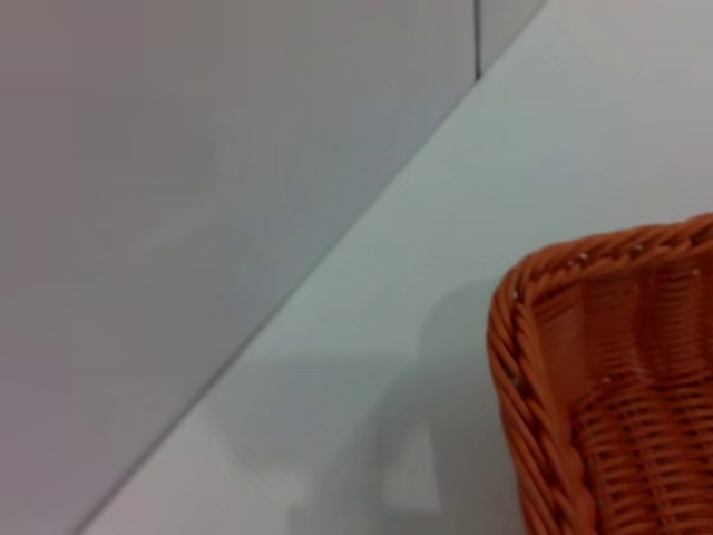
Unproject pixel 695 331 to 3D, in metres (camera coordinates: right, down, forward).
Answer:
(0.154, 0.027, 0.304)

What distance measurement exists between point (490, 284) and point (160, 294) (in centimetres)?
16.5

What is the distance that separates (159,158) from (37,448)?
0.414 feet

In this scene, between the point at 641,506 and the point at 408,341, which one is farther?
the point at 408,341

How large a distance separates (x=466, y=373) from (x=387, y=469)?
0.06 metres

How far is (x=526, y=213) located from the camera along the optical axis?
0.36 m

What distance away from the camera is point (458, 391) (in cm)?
32.4

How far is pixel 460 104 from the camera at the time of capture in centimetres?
39.5

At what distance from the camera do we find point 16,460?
260 mm

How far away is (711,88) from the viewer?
1.205 feet

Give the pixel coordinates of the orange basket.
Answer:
(607, 380)

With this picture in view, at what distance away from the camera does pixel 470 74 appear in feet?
1.26

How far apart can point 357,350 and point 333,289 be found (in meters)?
0.04

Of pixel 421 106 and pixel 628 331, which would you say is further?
pixel 421 106

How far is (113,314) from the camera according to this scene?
0.834 ft

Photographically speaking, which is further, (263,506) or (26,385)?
(263,506)

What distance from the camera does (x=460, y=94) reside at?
1.277ft

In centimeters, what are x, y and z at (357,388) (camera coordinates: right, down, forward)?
(0.4, 5.8, 33.4)
